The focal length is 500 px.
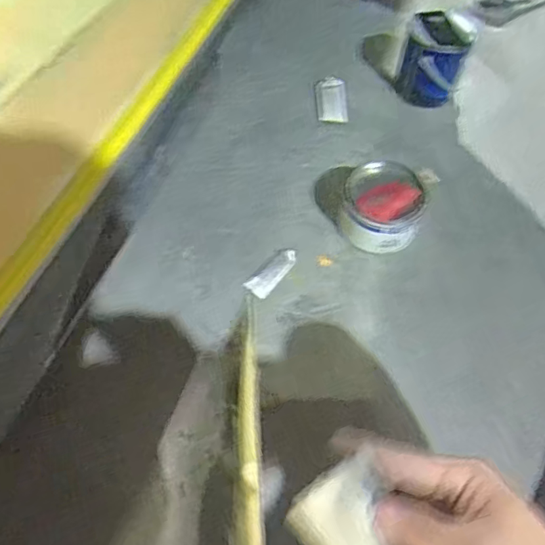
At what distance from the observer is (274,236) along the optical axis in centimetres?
96.6

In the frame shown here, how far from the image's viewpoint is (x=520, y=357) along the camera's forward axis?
0.837 meters

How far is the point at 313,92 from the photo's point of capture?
1.157 meters

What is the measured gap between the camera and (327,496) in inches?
10.58

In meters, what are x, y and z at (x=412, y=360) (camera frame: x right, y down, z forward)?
(0.259, 0.163, 0.918)

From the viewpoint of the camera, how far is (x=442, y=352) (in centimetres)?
89.9

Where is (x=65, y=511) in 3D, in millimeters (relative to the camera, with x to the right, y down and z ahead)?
(-286, 331, 690)

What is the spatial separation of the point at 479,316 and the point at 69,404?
69.0cm

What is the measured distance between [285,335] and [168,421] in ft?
0.793

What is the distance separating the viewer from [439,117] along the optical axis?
1047mm

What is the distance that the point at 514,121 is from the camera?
1271 millimetres

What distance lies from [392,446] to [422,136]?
0.908 metres

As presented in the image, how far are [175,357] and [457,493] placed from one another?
58.8 cm

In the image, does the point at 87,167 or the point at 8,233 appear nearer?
the point at 8,233

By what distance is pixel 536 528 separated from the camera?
26.7cm

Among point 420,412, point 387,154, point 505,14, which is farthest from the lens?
point 505,14

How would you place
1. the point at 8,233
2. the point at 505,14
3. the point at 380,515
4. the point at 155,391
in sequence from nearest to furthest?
1. the point at 380,515
2. the point at 8,233
3. the point at 155,391
4. the point at 505,14

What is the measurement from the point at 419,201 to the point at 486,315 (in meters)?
0.232

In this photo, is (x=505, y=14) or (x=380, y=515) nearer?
(x=380, y=515)

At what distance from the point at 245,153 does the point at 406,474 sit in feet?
2.769

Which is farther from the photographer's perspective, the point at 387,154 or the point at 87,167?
the point at 387,154

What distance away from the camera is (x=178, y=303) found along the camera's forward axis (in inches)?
33.55

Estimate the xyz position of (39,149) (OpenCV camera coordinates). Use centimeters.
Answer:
(-14.9, -7.9, 31.8)
